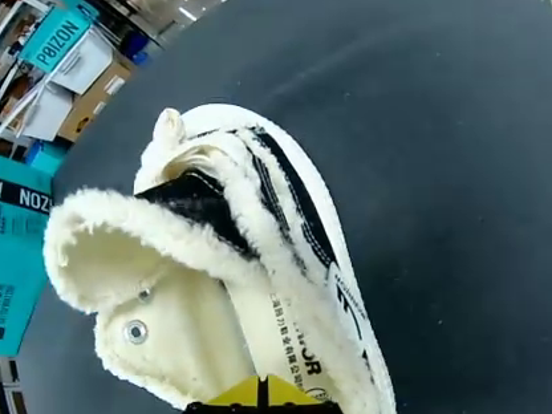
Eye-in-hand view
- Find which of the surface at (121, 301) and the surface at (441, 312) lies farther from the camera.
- The surface at (441, 312).
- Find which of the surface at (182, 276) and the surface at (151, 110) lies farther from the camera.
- The surface at (151, 110).
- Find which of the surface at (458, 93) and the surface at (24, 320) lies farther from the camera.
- The surface at (24, 320).
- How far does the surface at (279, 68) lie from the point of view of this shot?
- 24.2cm from the camera.
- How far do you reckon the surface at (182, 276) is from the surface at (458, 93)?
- Approximately 22.4cm.
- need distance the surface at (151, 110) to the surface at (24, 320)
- Around 43.8cm.
